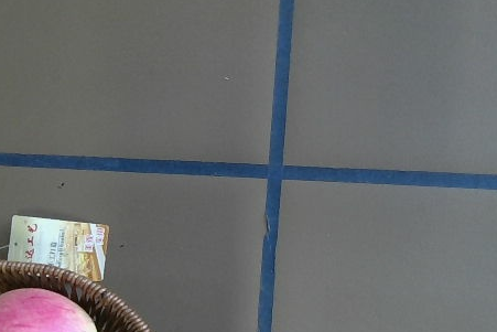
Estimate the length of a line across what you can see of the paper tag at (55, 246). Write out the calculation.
Real size ~ 7.2 cm
Endpoints: (9, 240), (106, 253)
Size in the image = sqrt((106 - 9)**2 + (253 - 240)**2) = 98 px
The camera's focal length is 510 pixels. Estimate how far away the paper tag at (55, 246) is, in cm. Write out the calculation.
Distance = focal length * real size / size in the image = 510 * 7.2 / 98 = 37.5 cm
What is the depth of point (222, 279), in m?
0.368
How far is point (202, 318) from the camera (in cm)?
37.0
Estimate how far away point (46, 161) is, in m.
0.383
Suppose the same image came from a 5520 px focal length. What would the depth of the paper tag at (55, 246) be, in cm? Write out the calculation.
Distance = focal length * real size / size in the image = 5520 * 7.2 / 98 = 405.6 cm
